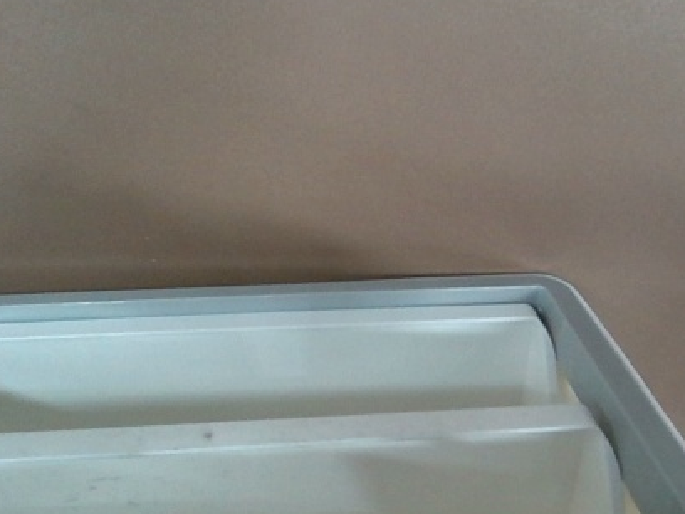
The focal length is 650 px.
Which one is more in the foreground, the white drawer at (240, 466) or pixel (351, 98)?
1) the white drawer at (240, 466) 2) pixel (351, 98)
1

Which has the larger depth value, pixel (398, 509) or pixel (34, 236)?
1) pixel (34, 236) 2) pixel (398, 509)
1

how far between the white drawer at (240, 466) and pixel (398, 509)
1) 15mm 2) 51mm 3) 23mm 4) 34mm
2

how far apart pixel (34, 236) and pixel (289, 110)
1) 258mm 2) 75mm 3) 114mm 4) 171mm
3

Distance of pixel (356, 377) from the lens?
1) 40mm 2) 139mm 3) 75mm 4) 259mm
4

Pixel (289, 110) — depth?
1) 123mm 2) 246mm 3) 489mm 4) 62mm
2

dist pixel (507, 83) to pixel (351, 98)?
1) 17mm 2) 31mm 3) 57mm 4) 104mm
3

How far back from the lens is pixel (507, 83)?
1) 238mm 2) 92mm 3) 148mm
1

